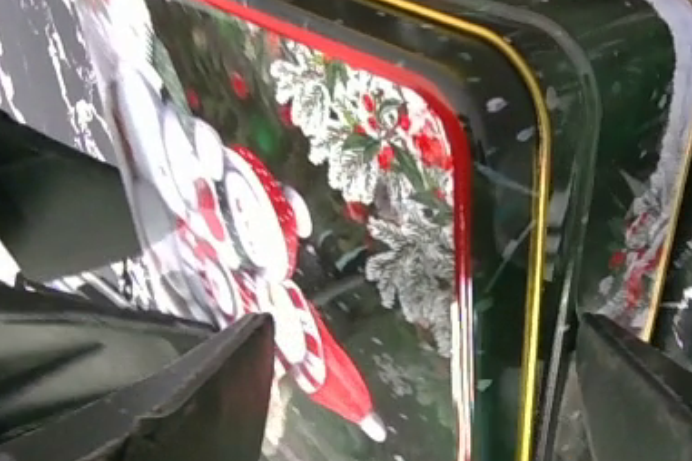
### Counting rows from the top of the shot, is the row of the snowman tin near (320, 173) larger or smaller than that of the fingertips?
smaller

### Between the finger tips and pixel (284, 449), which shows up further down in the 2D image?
pixel (284, 449)

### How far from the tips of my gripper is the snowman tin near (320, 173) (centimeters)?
3.8 cm

